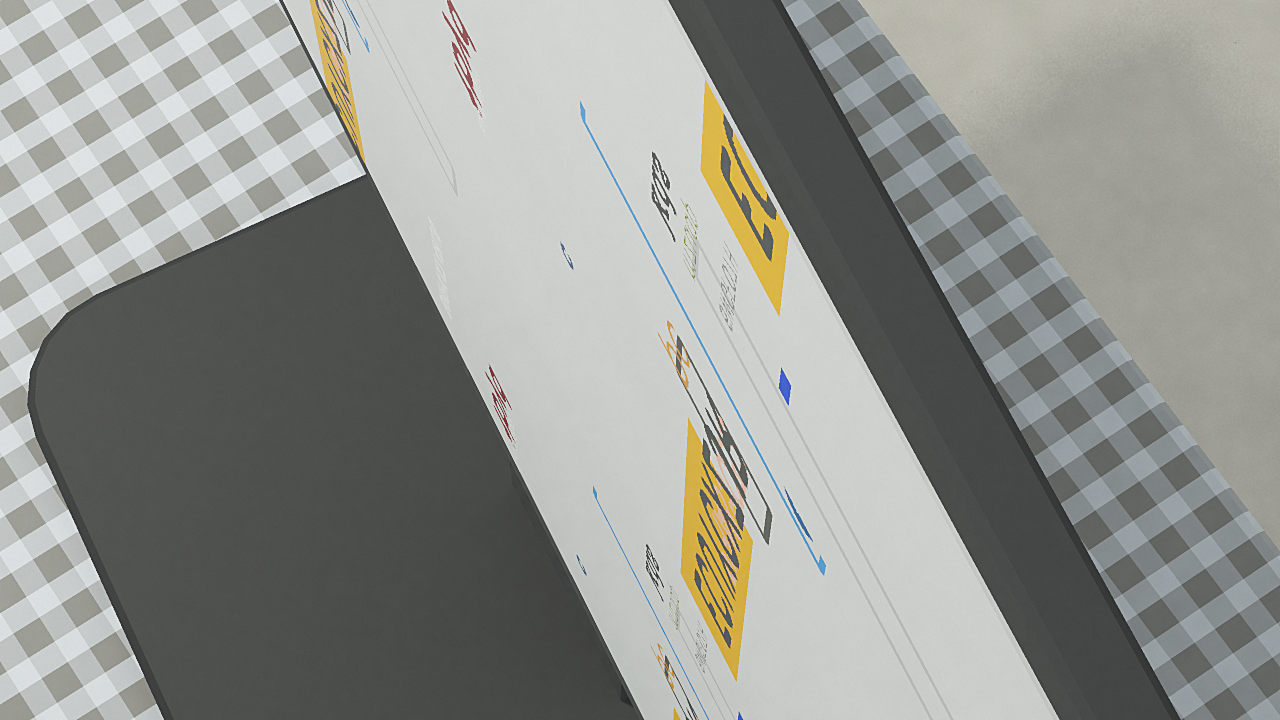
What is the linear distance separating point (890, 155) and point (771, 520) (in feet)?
1.30

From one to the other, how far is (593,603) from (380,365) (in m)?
0.16

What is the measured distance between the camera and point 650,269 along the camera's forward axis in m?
0.41

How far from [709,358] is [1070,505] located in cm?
37.9

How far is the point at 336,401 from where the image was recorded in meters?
0.77

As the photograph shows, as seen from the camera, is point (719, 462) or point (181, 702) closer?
point (719, 462)

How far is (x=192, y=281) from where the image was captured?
777 mm

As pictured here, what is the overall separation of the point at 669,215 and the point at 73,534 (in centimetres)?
40.5

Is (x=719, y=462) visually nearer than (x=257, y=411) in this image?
Yes

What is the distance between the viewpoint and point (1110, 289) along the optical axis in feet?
4.97

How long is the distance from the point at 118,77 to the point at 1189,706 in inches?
11.24

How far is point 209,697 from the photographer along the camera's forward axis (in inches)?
29.31

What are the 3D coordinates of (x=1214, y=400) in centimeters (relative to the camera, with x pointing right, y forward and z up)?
(25.0, 149.8, -1.8)

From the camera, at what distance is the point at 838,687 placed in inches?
16.44

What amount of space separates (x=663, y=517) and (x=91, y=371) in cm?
30.4

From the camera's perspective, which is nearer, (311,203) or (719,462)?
(719,462)

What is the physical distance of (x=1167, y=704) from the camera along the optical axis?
30.8cm

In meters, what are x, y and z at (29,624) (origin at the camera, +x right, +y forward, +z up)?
(-0.135, 0.760, -0.058)

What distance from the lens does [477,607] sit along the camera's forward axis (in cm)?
75.2

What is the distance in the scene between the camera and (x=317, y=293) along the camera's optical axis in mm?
776

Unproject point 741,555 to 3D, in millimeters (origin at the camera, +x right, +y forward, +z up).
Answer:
(13, 443, -25)
